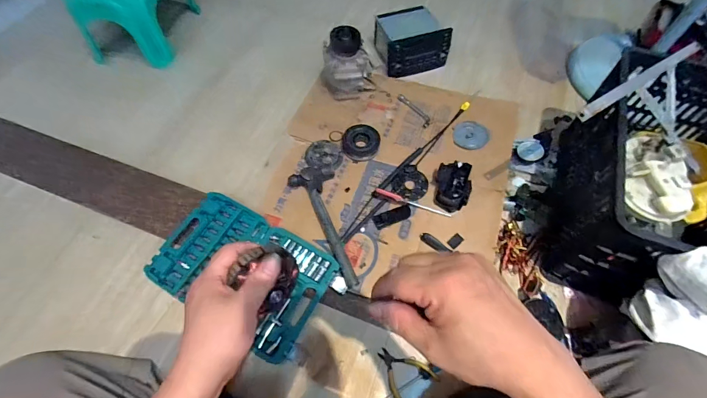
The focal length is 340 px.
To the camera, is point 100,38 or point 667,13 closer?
point 667,13

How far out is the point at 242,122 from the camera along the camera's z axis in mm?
1086

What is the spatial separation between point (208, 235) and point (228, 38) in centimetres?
96.0

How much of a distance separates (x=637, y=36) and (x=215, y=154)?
4.651ft

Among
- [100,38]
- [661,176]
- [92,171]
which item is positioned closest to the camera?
[661,176]

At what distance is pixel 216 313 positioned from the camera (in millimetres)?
287

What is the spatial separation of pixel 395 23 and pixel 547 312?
952mm

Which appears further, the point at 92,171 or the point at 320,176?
the point at 92,171

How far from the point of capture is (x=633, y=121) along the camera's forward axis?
906mm

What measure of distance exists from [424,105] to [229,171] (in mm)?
623

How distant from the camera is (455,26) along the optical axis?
1.325 m

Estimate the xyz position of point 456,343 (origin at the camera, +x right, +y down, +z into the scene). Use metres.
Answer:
(0.066, 0.093, 0.222)

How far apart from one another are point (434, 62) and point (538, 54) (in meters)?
0.399

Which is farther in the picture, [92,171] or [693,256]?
[92,171]

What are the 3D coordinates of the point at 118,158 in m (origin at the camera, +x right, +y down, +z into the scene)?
(-0.713, -0.123, 1.044)

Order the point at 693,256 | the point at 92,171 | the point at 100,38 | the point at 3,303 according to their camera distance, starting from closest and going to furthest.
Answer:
1. the point at 693,256
2. the point at 3,303
3. the point at 92,171
4. the point at 100,38

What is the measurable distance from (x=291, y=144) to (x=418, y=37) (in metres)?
0.518

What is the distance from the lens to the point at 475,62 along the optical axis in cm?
122.6

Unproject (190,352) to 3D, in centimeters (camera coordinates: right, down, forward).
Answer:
(-12.8, 12.1, 27.1)

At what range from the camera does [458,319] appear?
21.8 centimetres

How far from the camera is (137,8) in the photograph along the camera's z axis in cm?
111.4

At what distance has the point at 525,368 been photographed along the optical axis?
0.220 meters

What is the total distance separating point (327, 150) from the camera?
96.6 cm
